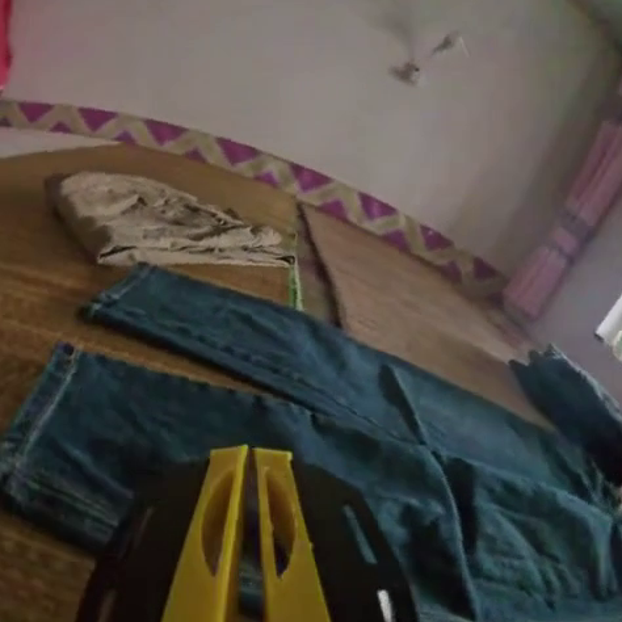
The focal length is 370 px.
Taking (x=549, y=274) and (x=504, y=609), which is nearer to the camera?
(x=504, y=609)

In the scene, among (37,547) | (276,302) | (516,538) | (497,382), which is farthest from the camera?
(497,382)

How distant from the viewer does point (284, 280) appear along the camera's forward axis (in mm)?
816

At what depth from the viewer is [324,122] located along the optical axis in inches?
91.41

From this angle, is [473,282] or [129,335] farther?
[473,282]

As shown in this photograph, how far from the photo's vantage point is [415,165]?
2.47m

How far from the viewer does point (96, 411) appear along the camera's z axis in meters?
0.28

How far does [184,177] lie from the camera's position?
61.06 inches

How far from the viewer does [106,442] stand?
256 millimetres

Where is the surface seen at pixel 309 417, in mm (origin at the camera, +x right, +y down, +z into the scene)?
(-1, 122, 418)

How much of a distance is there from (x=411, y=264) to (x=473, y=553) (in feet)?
6.24

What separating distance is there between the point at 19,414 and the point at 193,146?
241.1 cm

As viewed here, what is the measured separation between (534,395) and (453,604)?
3.222ft

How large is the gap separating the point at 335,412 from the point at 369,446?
66 mm

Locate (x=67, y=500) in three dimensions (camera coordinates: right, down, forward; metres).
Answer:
(-0.167, 0.118, 0.192)

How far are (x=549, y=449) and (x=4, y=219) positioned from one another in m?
1.33

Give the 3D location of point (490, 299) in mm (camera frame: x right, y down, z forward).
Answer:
(1368, -160, 2771)

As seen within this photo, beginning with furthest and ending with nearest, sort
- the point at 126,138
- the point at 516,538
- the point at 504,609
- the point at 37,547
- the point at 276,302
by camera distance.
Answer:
the point at 126,138
the point at 276,302
the point at 516,538
the point at 504,609
the point at 37,547

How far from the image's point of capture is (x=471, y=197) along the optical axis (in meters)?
2.55

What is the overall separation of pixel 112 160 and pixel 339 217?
1453mm

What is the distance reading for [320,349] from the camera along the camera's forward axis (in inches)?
23.93

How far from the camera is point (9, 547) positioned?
0.485 feet

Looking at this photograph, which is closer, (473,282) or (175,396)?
(175,396)
